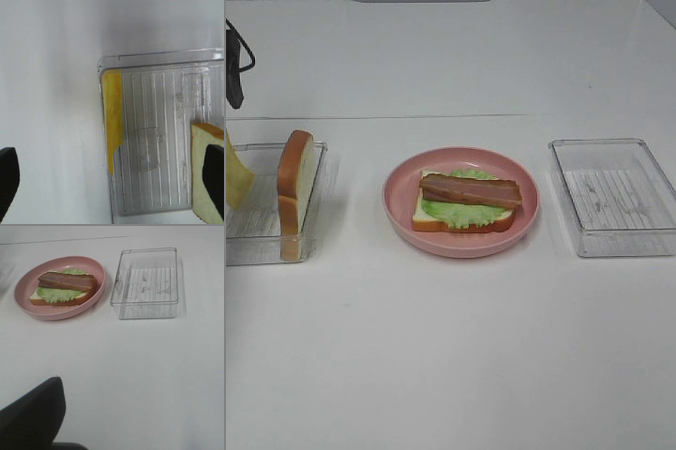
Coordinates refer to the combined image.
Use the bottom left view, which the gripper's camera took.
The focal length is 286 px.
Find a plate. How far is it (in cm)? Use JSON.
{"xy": [21, 301], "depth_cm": 52.1}
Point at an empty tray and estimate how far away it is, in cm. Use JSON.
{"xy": [145, 283], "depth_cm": 55.2}
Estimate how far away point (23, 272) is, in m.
0.61
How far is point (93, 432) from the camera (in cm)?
36.2
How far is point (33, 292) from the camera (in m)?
0.54
